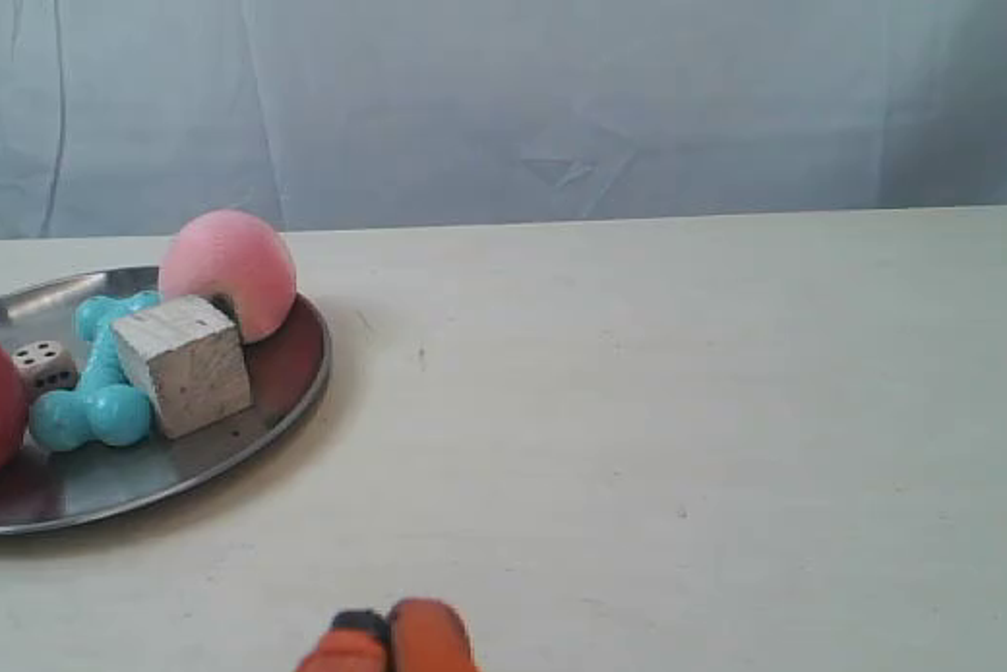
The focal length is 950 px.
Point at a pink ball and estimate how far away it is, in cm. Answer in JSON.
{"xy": [227, 272], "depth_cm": 52.5}
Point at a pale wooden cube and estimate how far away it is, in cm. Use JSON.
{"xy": [181, 361], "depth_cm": 46.9}
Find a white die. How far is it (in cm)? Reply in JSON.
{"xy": [45, 361], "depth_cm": 51.6}
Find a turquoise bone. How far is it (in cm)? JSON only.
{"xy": [91, 411], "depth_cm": 47.7}
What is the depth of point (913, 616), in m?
0.35
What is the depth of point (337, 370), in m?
0.53
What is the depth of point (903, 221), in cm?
62.4
